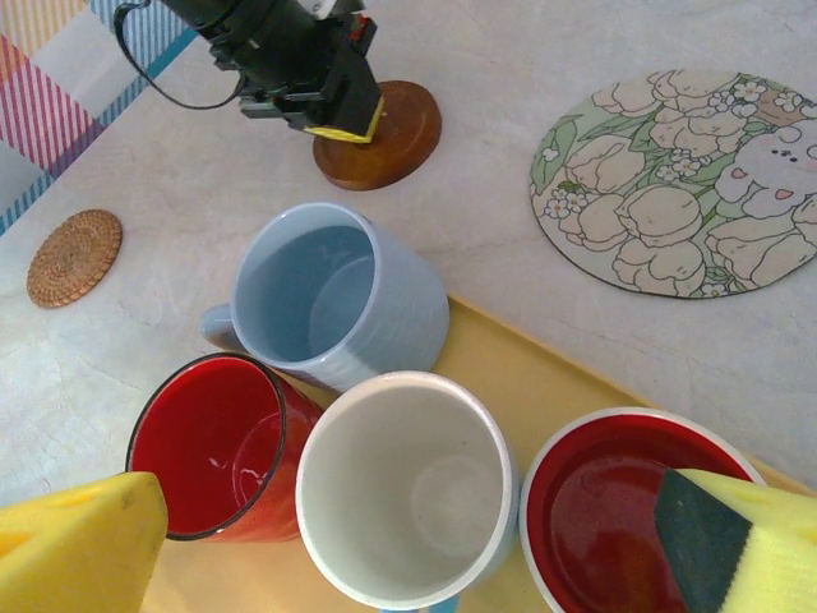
**Which direction, right or left, would a robot push the floral coaster located at (673,184) to get it to the red cup located at (222,431)?**
left

**Please indicate whether the blue cup located at (336,305) is to the right or left of the gripper jaws in the image.**
left

**Find the white cup located at (406,491) in the image. Is the floral coaster located at (673,184) to the right or left of it?**
right

**Hey, in this wrist-cam shot, is the blue cup located at (336,305) down or up from the white cup located at (406,491)?**
up

